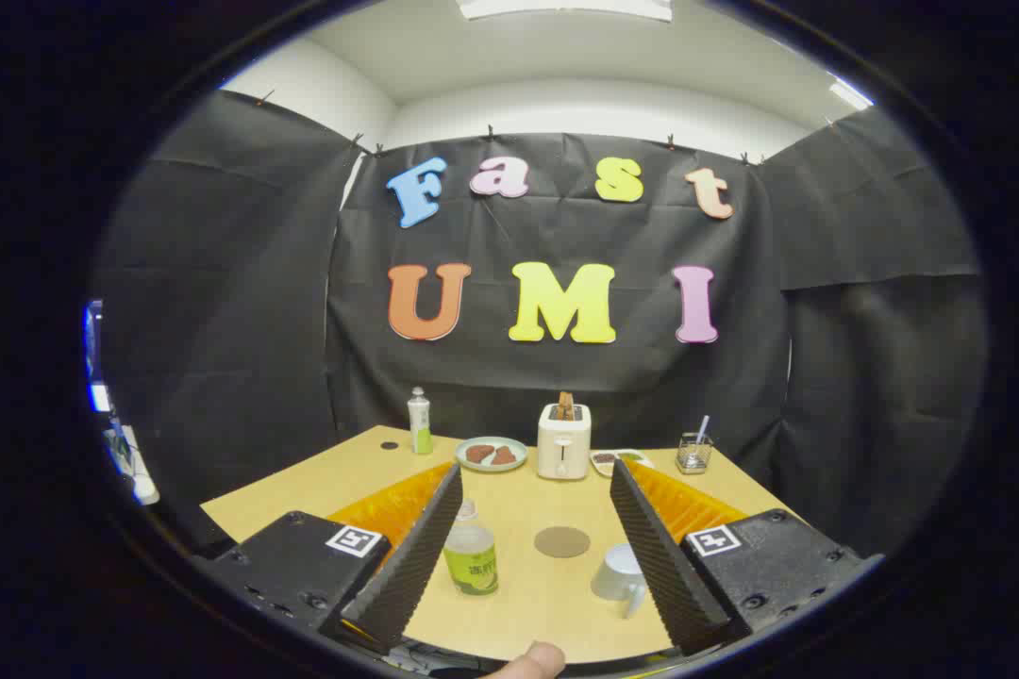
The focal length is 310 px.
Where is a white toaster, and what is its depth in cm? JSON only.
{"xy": [563, 441], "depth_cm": 67.3}
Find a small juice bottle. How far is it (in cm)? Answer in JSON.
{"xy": [471, 557], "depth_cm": 24.3}
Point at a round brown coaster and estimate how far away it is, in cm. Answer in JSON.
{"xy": [561, 541], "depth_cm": 41.1}
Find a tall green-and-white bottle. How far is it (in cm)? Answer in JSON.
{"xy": [419, 421], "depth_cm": 77.6}
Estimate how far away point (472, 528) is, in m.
0.268
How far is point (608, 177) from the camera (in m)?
0.987
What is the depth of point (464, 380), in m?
0.980
